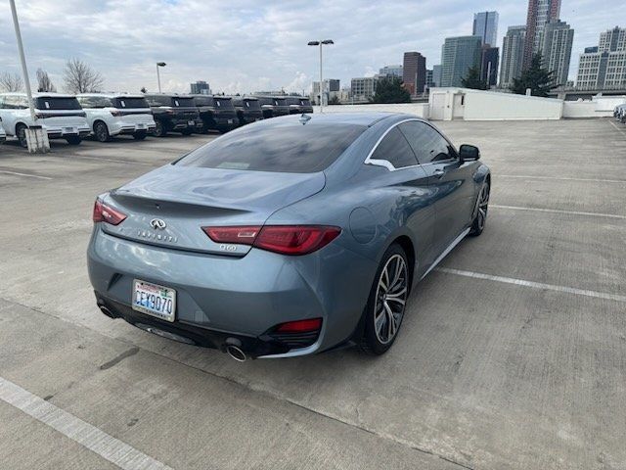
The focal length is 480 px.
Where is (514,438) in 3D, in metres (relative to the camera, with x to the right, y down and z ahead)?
(0.96, 0.97, 2.27)

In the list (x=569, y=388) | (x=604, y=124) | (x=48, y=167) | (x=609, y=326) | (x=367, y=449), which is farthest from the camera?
(x=604, y=124)

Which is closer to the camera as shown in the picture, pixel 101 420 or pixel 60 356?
pixel 101 420

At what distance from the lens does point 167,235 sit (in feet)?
8.09

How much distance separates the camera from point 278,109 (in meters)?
25.4

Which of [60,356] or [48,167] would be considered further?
[48,167]

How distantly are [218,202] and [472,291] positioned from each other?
8.12 ft

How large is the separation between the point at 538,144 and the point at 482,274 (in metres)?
15.3

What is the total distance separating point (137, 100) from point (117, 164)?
6380mm

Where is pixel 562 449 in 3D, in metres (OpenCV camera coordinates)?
(1.15, 0.99, 2.20)

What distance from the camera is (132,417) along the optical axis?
8.10 feet

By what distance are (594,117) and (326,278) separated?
46.6m

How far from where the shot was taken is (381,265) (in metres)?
2.79

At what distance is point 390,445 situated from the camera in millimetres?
2248

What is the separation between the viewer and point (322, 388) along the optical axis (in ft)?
8.87

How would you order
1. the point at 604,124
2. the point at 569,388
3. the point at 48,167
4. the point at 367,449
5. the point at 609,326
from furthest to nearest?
the point at 604,124 > the point at 48,167 > the point at 609,326 > the point at 569,388 > the point at 367,449

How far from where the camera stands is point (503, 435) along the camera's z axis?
2.29 meters

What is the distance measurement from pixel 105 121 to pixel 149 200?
55.5 feet

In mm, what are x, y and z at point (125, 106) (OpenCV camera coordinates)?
(-6919, -4751, 17609)

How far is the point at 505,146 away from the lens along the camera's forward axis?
669 inches

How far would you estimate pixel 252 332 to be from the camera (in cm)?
234

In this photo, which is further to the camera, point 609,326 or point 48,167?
point 48,167

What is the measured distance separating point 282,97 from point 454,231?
23.8m
